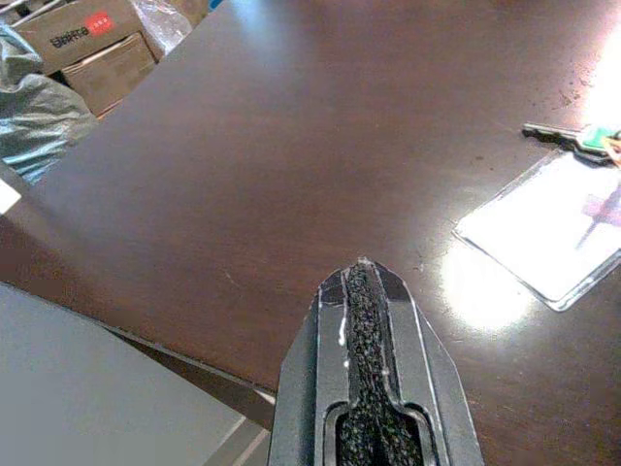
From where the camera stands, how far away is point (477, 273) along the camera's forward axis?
0.599ft

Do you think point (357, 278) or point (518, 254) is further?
point (518, 254)

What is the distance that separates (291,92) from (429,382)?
28.9 centimetres

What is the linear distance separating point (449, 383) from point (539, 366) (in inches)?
4.24

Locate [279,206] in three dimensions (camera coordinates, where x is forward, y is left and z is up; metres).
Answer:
(0.241, 0.022, 0.018)

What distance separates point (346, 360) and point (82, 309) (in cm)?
21.4

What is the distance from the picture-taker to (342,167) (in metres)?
0.25

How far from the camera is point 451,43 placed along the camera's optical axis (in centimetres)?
30.0

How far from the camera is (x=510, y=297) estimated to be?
17.2 centimetres

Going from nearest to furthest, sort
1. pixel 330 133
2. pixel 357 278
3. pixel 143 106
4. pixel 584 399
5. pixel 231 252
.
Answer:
pixel 357 278, pixel 584 399, pixel 231 252, pixel 330 133, pixel 143 106

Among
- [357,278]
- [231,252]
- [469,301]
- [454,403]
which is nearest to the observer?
[454,403]

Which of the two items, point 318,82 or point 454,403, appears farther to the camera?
point 318,82

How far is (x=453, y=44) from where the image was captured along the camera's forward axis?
11.77 inches

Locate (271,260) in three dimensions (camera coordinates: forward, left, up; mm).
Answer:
(217, 24, -14)

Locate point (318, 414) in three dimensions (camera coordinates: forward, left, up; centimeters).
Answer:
(6.3, 0.0, -2.8)

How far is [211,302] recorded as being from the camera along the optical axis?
0.692 ft

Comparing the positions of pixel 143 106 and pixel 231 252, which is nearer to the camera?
pixel 231 252

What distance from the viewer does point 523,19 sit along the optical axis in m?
0.29

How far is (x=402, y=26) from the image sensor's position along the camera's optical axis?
336 mm

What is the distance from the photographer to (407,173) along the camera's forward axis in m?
0.23

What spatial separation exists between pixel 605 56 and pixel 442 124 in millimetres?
108

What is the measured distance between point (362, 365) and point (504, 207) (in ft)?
0.52

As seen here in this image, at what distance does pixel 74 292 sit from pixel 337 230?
164mm
